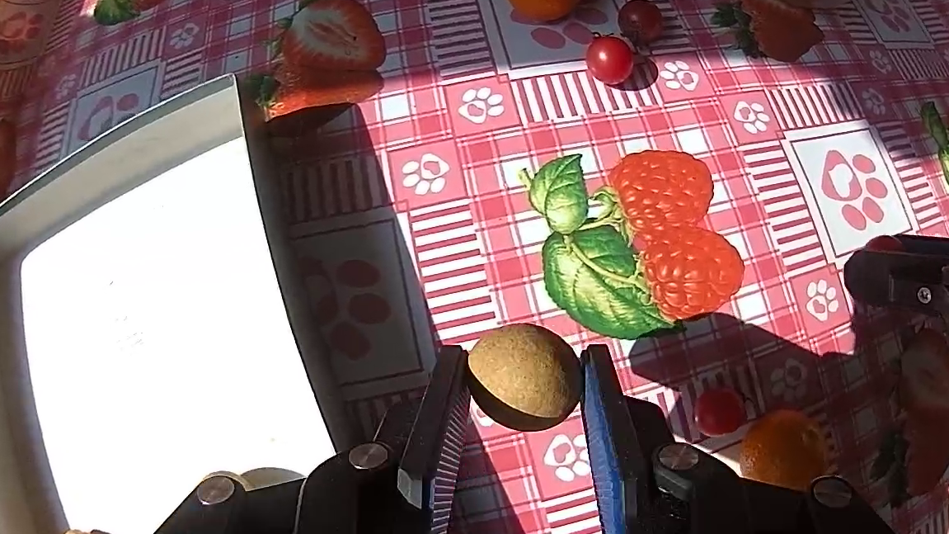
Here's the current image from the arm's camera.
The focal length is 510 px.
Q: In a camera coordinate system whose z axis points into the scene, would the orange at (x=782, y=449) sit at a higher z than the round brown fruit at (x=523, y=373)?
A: yes
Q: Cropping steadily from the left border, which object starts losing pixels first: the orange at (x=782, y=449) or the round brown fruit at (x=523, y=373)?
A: the round brown fruit
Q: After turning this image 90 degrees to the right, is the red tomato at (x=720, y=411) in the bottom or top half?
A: bottom
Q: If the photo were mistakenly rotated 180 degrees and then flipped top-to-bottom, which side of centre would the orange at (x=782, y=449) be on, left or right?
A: left
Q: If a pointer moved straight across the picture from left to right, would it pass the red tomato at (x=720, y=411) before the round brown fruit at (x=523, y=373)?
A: no
